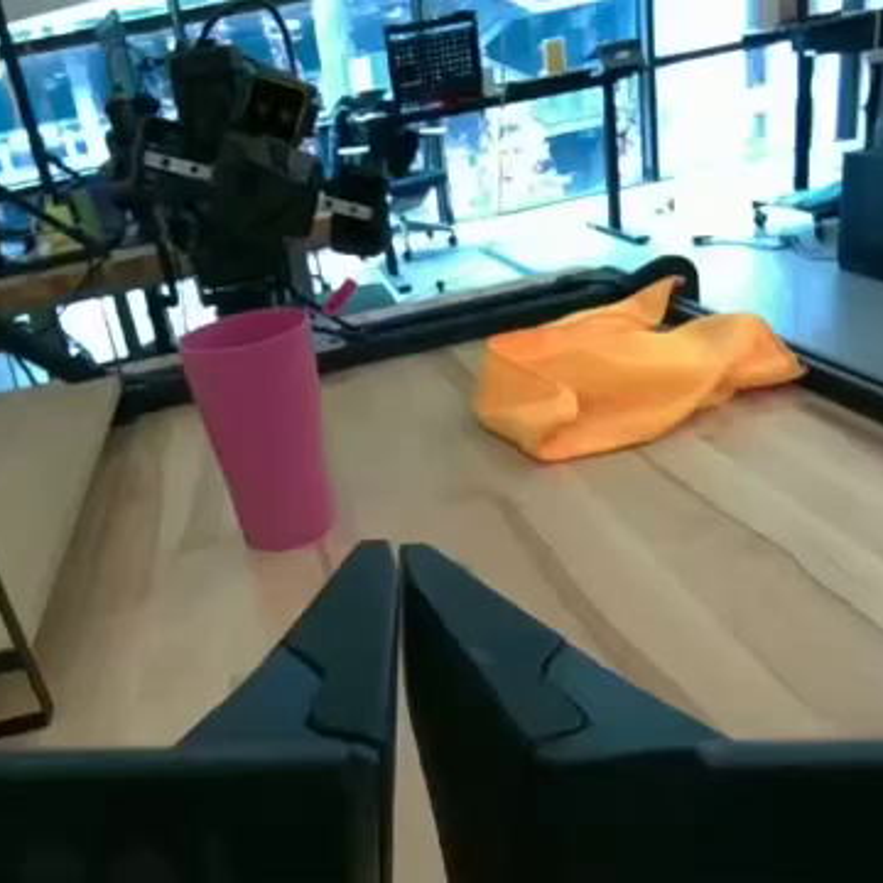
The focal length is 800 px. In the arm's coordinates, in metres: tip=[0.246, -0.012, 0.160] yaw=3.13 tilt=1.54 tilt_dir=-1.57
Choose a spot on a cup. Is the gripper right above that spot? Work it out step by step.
Cup: pixel (251, 364)
Going straight down, the gripper lands: below the image
Error right in the image ≈ -0.068 m
Error up in the image ≈ 0.316 m
Image right, in the arm's axes = (cos(yaw), sin(yaw)) = (cos(3.13), sin(3.13)) = (-1.000, 0.012)
Image up, in the arm's axes = (-sin(yaw), cos(yaw)) = (-0.012, -1.000)
Move = error right × image right + error up × image up = -0.068 × (-1.000, 0.012) + 0.316 × (-0.012, -1.000) = (0.064, -0.317) m
Goal = tip + move = (0.246, -0.012) + (0.064, -0.317) = (0.310, -0.329) m
Distance to move = √(0.064² + (-0.317)²) = 0.323 m
Lined up (within 0.02 m)? 0.323 ≥ 0.02, so no
